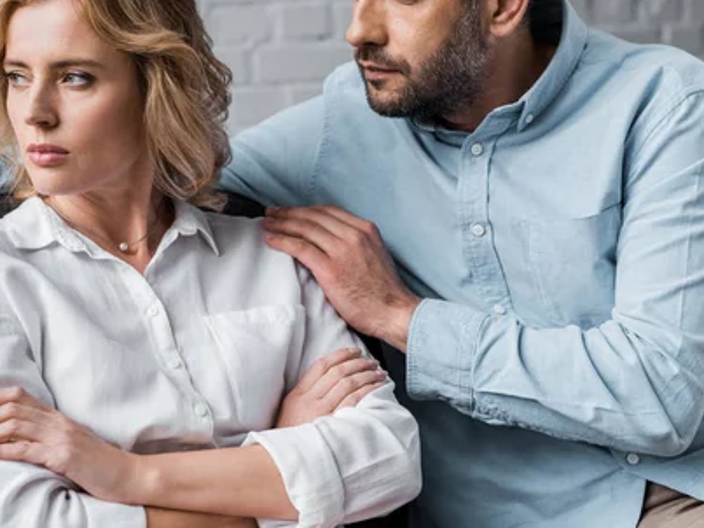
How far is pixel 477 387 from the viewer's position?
1.60 metres

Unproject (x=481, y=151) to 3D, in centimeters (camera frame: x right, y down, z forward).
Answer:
(17, -14, 174)

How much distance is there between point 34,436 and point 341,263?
0.47 m

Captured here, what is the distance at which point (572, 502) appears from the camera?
5.60ft

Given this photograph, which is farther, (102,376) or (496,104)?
(496,104)

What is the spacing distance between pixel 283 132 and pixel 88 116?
432 millimetres

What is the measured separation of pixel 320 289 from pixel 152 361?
0.27 metres

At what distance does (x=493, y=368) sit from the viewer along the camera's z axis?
1587mm

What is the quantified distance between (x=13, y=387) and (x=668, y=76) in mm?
884

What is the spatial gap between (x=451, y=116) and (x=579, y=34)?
0.64 ft

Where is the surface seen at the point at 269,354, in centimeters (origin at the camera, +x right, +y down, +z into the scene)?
(-9, 10, 150)

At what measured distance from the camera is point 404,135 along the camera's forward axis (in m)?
1.80

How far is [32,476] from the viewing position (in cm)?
127

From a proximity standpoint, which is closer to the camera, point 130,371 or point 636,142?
point 130,371

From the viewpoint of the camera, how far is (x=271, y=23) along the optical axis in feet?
9.18

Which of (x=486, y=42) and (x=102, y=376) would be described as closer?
(x=102, y=376)

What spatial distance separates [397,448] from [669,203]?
457mm

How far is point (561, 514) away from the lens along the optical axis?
5.61 feet

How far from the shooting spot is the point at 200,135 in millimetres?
1567

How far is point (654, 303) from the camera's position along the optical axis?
1.59 m

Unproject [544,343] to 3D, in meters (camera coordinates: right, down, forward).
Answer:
(0.22, 0.09, 1.59)
